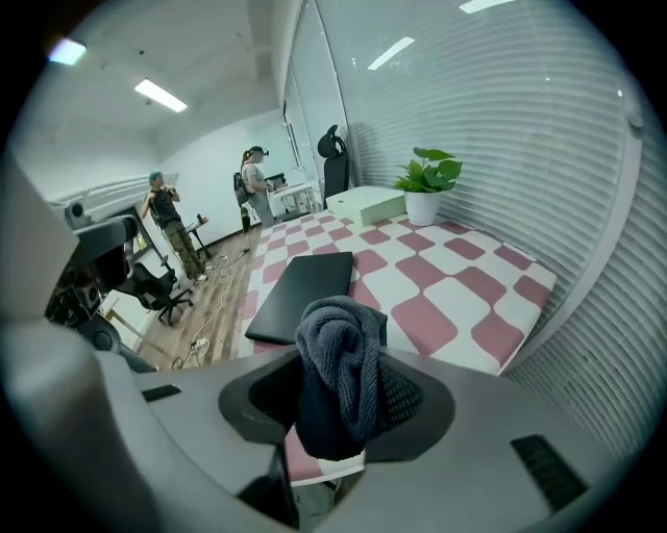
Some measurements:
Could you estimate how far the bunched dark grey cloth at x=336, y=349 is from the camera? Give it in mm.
79mm
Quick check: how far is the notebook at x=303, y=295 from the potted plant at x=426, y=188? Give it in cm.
38.0cm
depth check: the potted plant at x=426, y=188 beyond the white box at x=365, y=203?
no
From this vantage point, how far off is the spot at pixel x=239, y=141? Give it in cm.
257.0cm
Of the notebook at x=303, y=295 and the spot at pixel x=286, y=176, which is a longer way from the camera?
the spot at pixel x=286, y=176
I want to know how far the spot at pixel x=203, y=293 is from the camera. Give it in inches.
71.9in
